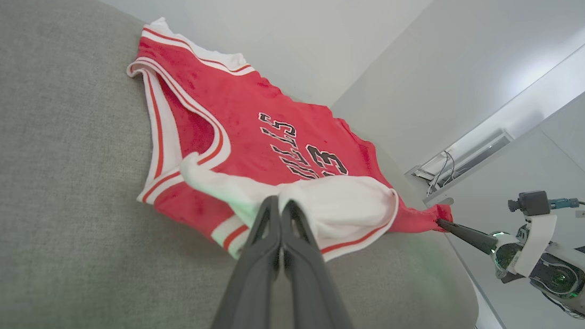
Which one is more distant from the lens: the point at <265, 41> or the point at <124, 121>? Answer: the point at <265, 41>
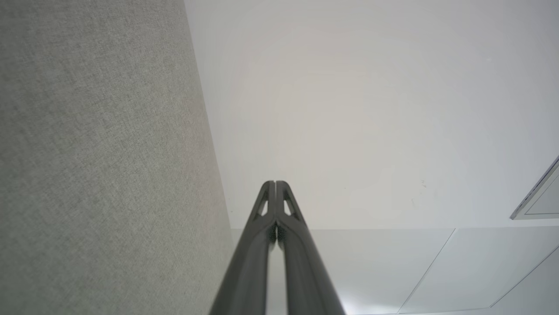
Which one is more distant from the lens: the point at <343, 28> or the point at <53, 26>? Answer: the point at <343, 28>
